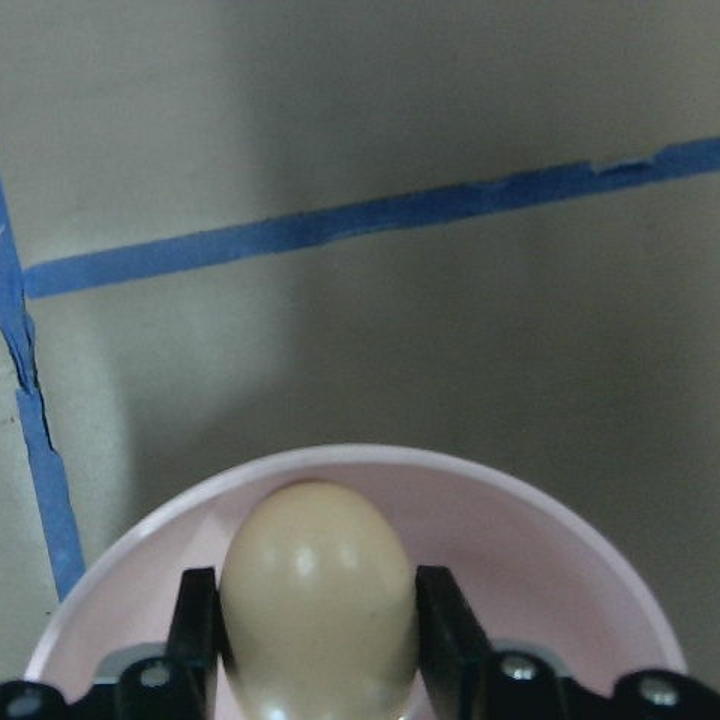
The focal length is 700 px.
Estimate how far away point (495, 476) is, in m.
0.143
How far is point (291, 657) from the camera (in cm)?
13.5
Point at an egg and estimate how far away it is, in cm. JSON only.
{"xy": [318, 591], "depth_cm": 13.6}
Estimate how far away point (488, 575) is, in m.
0.193
